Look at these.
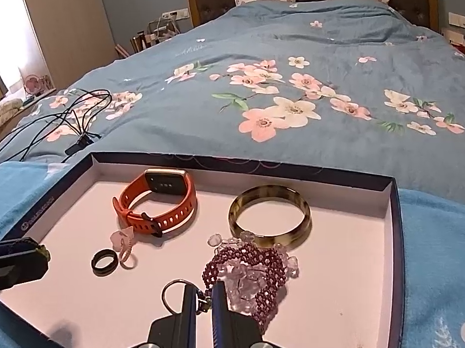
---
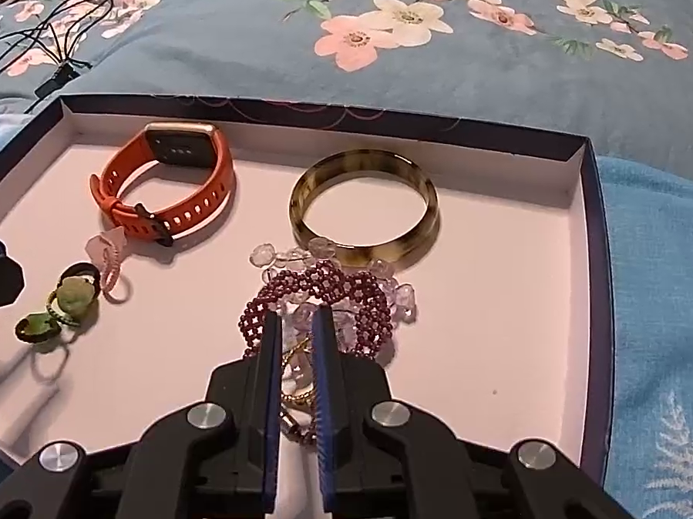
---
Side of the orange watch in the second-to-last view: left.
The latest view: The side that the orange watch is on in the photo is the left.
